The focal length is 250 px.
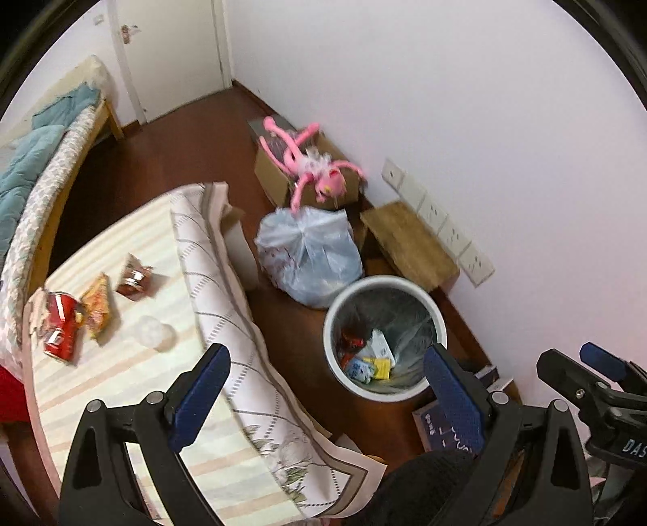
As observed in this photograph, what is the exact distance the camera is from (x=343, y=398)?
0.632m

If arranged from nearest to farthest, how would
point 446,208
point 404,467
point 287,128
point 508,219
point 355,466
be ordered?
point 404,467 < point 355,466 < point 508,219 < point 446,208 < point 287,128

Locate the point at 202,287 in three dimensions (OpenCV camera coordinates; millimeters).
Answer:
(-163, 16, 306)

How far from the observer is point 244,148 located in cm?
117.6

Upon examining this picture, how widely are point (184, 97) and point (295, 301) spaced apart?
6.935 ft

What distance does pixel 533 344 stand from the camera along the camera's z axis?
17.14 inches

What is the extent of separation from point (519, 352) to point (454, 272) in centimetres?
29.5

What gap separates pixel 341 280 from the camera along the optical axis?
2.407ft

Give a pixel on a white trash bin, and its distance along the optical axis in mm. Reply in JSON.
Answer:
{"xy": [336, 312], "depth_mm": 473}

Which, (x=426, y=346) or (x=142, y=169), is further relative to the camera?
(x=142, y=169)

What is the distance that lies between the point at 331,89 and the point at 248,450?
975 mm

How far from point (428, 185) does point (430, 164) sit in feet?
0.197

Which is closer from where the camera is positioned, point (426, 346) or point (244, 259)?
point (426, 346)

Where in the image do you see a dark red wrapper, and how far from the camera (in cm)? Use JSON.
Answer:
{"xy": [136, 277], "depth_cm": 27.8}

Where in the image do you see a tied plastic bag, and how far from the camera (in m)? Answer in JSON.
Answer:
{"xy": [311, 255], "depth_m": 0.737}

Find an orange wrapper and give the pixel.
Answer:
(97,306)

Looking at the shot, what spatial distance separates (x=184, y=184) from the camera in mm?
1030

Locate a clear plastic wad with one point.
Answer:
(154, 334)

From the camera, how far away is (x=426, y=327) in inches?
19.87

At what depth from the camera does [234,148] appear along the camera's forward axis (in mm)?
1174

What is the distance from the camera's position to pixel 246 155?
1139mm

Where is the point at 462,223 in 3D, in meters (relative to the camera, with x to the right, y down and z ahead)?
(0.338, -0.127, 0.529)

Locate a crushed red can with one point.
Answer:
[61, 328]
